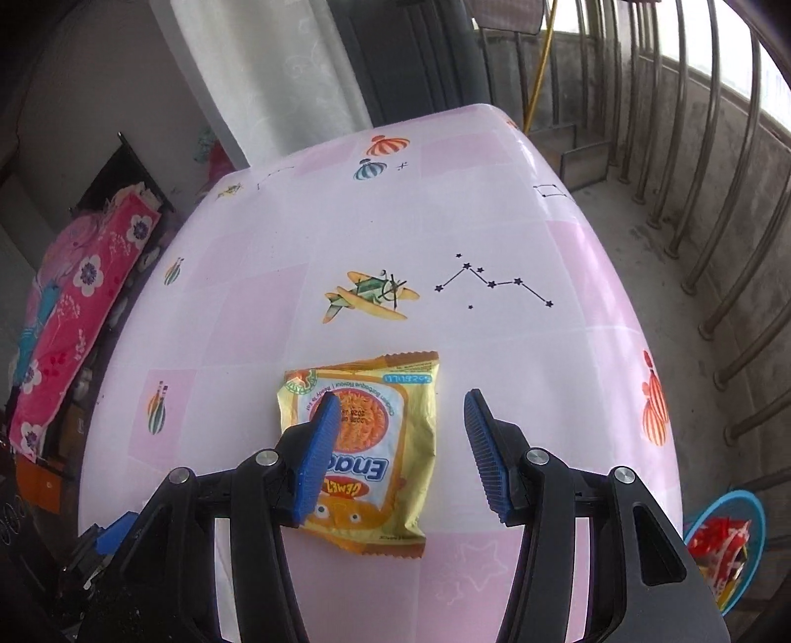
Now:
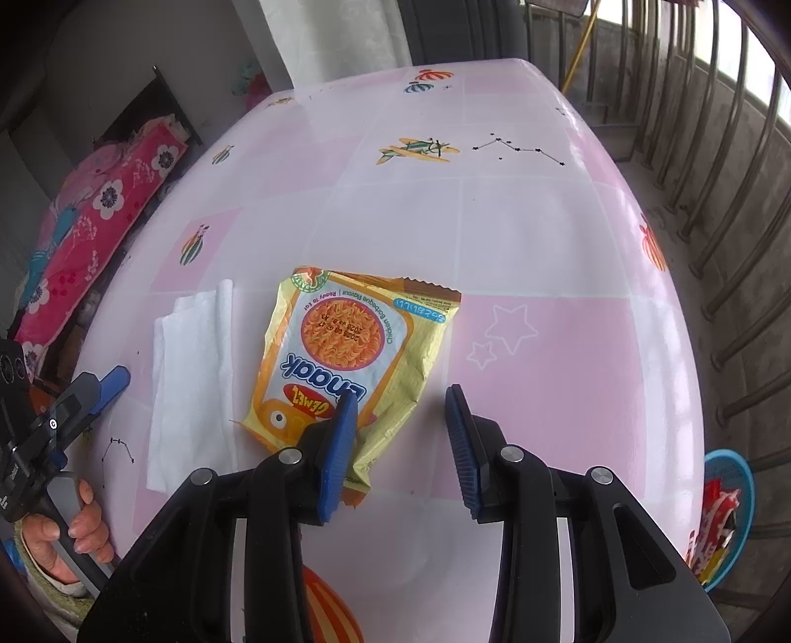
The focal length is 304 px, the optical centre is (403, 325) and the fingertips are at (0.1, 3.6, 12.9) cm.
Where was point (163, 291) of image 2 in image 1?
[141, 460]
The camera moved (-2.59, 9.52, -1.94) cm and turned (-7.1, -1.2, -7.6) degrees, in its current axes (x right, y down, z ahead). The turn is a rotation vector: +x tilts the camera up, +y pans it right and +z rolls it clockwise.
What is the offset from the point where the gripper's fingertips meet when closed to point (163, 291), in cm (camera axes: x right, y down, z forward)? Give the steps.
Same point in image 1: (141, 460)
Lens distortion: too large to triangulate
Estimated depth ≈ 20.7 cm
Right of the camera ≈ -21.4 cm
Down from the camera ≈ -3.1 cm
From the fingertips = (right, down, depth) − fingertips = (-21.4, -3.1, 20.7) − (0.1, 3.6, 12.9) = (-21.5, -6.7, 7.8) cm
Between the fingers? no
